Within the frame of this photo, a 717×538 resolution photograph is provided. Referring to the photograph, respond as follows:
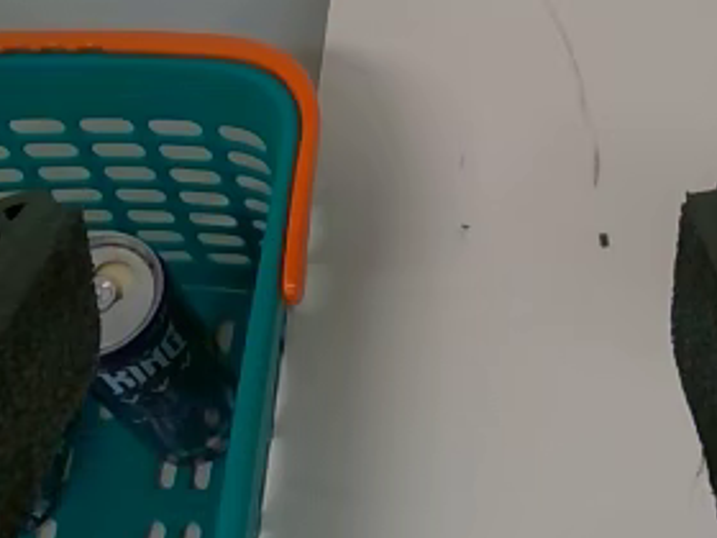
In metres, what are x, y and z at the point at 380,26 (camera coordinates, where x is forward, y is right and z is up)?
(0.470, 0.010, 0.116)

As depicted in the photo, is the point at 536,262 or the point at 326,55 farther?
the point at 326,55

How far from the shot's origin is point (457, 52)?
18.03 inches

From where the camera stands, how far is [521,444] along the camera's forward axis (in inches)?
14.93

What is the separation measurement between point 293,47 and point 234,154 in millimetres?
202

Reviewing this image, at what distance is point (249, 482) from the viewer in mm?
327

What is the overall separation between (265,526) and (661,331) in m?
0.17

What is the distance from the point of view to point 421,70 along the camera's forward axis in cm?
45.6

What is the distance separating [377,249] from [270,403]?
3.56 inches

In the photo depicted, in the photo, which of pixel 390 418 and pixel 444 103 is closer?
pixel 390 418

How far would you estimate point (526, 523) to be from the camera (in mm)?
367

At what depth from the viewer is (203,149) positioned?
47.4cm

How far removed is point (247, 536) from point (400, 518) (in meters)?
0.07

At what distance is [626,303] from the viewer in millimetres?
395

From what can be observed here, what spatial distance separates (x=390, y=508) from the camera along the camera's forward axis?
0.38 meters

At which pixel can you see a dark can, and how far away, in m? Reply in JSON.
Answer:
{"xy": [165, 372], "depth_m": 0.439}

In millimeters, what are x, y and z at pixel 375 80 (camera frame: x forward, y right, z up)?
(458, 8, 87)

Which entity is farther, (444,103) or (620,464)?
(444,103)
